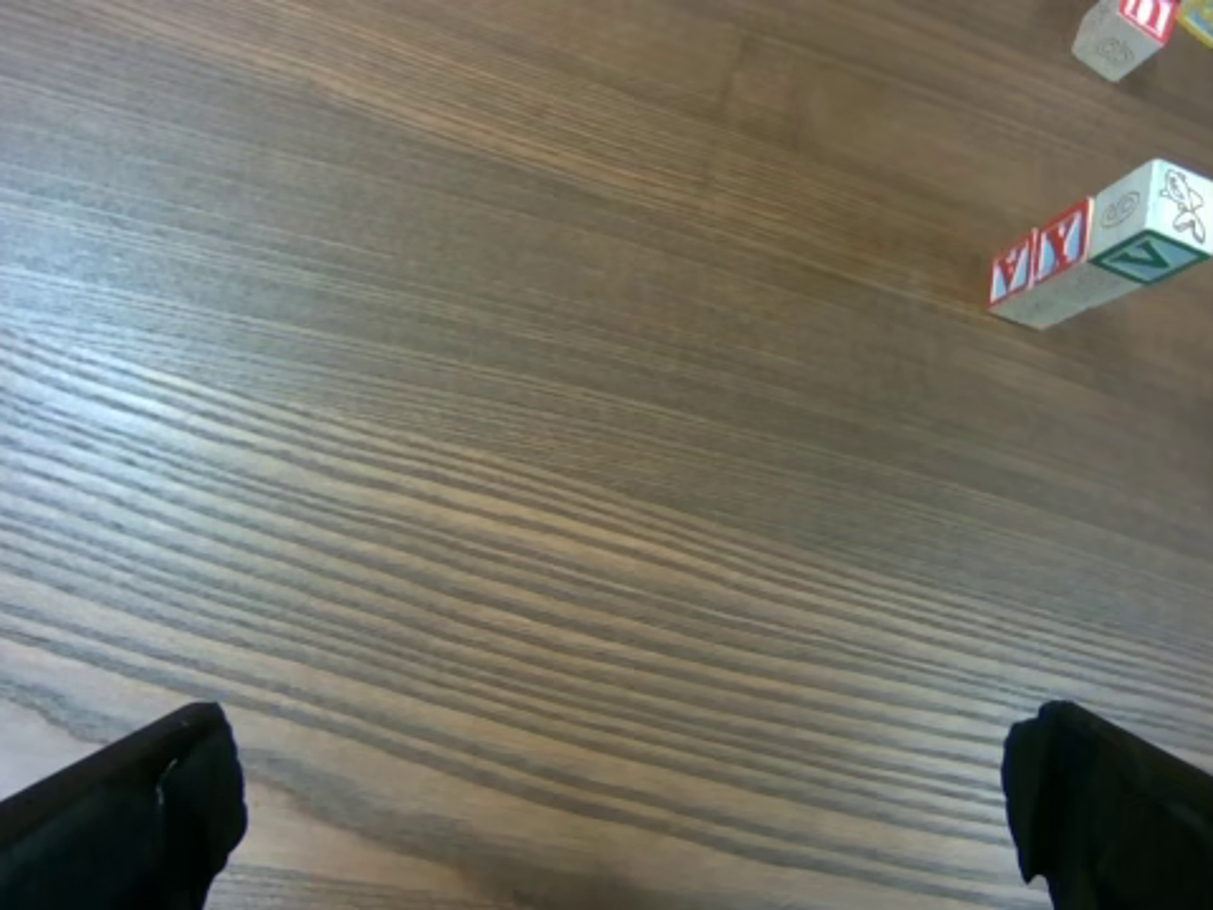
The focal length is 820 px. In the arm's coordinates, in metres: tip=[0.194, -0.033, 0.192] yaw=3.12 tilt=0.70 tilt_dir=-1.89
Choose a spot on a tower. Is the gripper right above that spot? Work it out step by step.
Tower: at (1108, 246)
Where the gripper would land: (493, 667)
Error right in the picture ≈ 0.215 m
Error up in the picture ≈ 0.155 m
Picture right, in the arm's axes = (cos(yaw), sin(yaw)) = (cos(3.12), sin(3.12)) = (-1.000, 0.022)
Picture up, in the arm's axes = (-sin(yaw), cos(yaw)) = (-0.022, -1.000)
Move = error right × picture right + error up × picture up = 0.215 × (-1.000, 0.022) + 0.155 × (-0.022, -1.000) = (-0.218, -0.150) m
New position = tip + move = (0.194, -0.033) + (-0.218, -0.150) = (-0.024, -0.183) m
Length of the move = √((-0.218)² + (-0.150)²) = 0.265 m
Lined up (within 0.02 m)? 0.265 ≥ 0.02, so no
